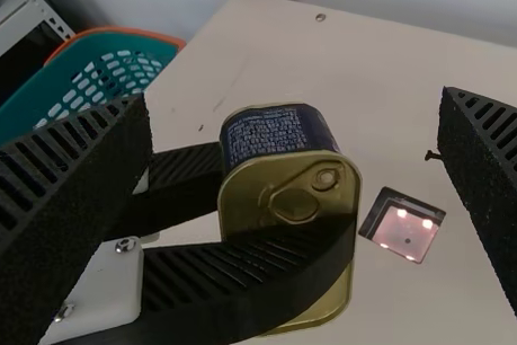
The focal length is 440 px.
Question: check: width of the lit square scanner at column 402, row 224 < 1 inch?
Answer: nope

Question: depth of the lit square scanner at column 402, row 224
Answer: The lit square scanner at column 402, row 224 sits about 386 millimeters away.

